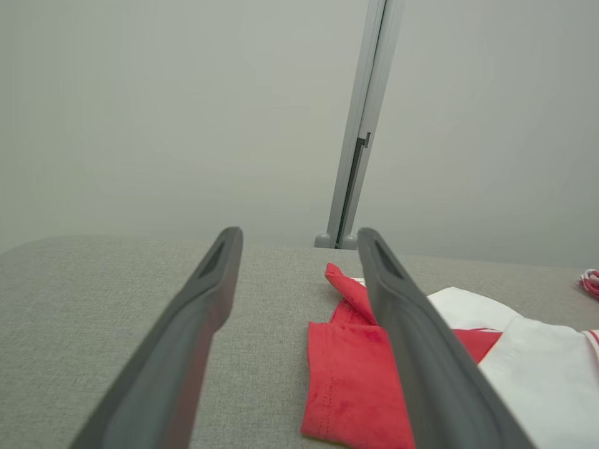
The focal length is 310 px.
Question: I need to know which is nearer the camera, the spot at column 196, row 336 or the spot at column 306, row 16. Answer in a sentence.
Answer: Of the two, the spot at column 196, row 336 and the spot at column 306, row 16, the one nearest the camera is the spot at column 196, row 336.

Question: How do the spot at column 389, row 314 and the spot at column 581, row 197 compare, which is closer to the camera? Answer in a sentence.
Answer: Looking at the spot at column 389, row 314 and the spot at column 581, row 197, the camera sits closer to the spot at column 389, row 314.

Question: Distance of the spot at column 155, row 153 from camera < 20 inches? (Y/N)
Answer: N

